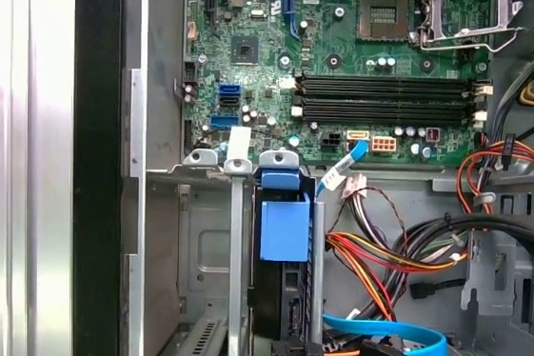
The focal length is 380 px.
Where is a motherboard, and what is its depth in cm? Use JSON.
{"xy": [318, 64], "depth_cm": 30.2}
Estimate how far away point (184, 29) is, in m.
0.30
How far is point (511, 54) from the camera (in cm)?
30.7
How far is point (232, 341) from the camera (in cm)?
17.1
